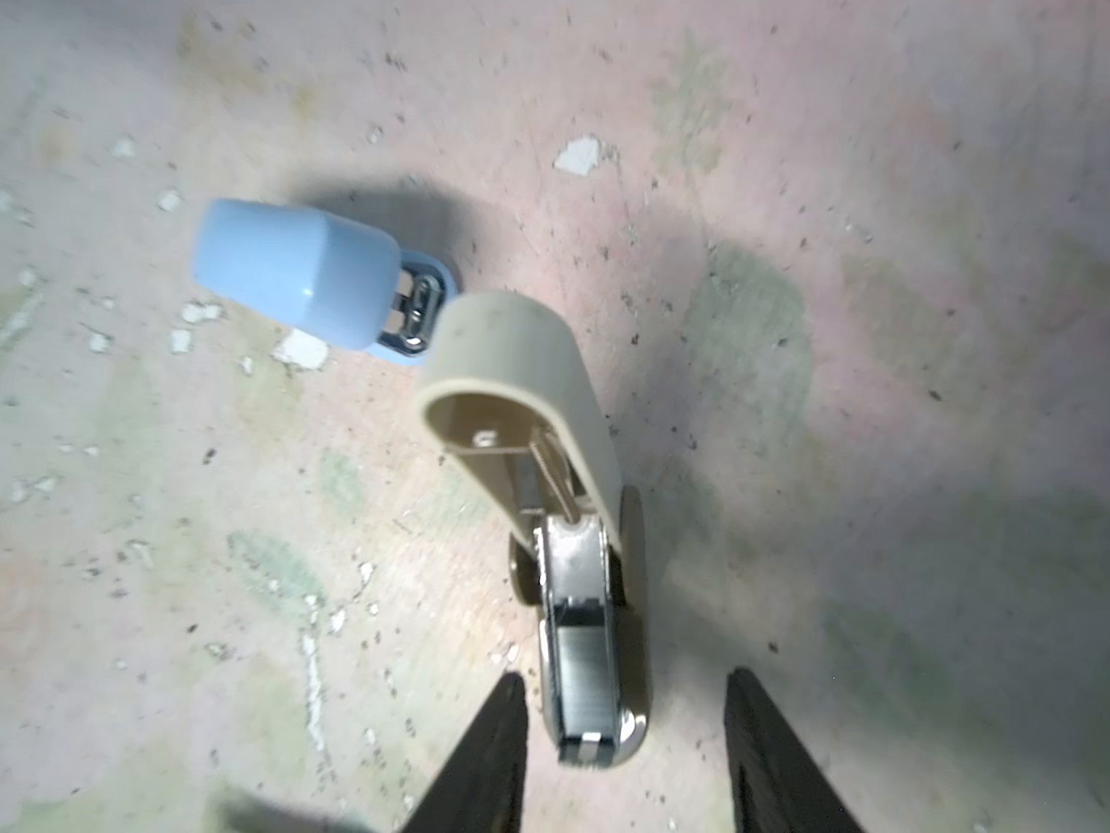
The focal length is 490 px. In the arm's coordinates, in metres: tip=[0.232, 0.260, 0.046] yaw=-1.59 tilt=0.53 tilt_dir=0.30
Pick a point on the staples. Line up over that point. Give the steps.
Staples: pixel (584, 669)
Where the gripper would land: (627, 657)
Gap right in the image ≈ -0.009 m
Gap up in the image ≈ -0.002 m
Image right, in the arm's axes = (cos(yaw), sin(yaw)) = (cos(-1.59), sin(-1.59)) = (-0.019, -1.000)
Image up, in the arm's axes = (-sin(yaw), cos(yaw)) = (1.000, -0.019)
Move = gap right × image right + gap up × image up = -0.009 × (-0.019, -1.000) + (-0.002) × (1.000, -0.019) = (-0.002, 0.009) m
New position = tip + move = (0.232, 0.260) + (-0.002, 0.009) = (0.230, 0.269) m
Length of the move = √((-0.002)² + 0.009²) = 0.009 m
Lined up before the move (within 0.02 m)? 0.009 < 0.02, so yes
